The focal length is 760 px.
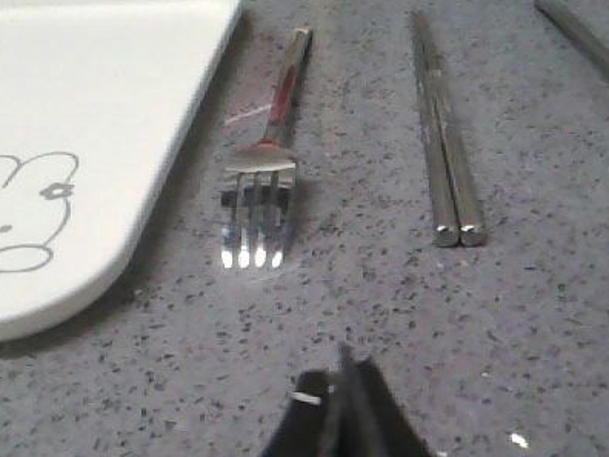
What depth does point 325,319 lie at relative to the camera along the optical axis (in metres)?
0.204

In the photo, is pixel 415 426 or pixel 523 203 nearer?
pixel 415 426

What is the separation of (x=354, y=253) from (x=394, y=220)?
2.0cm

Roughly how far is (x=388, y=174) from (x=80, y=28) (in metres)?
0.214

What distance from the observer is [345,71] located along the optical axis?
329 millimetres

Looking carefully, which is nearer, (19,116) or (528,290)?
(528,290)

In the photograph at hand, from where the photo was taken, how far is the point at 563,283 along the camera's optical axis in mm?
206

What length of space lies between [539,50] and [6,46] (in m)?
0.256

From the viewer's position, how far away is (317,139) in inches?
11.17

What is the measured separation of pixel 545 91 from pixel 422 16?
0.097 metres

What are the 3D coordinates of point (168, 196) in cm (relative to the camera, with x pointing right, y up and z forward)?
(-4.7, 1.1, 26.2)

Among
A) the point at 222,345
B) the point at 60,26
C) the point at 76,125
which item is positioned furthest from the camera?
the point at 60,26

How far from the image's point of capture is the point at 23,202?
10.37 inches

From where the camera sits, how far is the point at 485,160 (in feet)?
0.854

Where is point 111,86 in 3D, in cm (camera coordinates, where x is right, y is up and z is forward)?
(-8.4, 6.2, 33.3)

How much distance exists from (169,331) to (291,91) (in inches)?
5.40

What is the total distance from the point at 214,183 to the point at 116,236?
0.177 feet

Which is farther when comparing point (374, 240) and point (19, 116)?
point (19, 116)

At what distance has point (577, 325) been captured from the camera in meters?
0.192

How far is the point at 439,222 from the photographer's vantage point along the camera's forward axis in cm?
23.3

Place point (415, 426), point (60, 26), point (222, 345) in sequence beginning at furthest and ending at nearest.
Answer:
point (60, 26) > point (222, 345) > point (415, 426)

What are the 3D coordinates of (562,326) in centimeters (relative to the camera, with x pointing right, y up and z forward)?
(6.6, -2.5, 19.2)

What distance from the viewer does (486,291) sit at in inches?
8.11
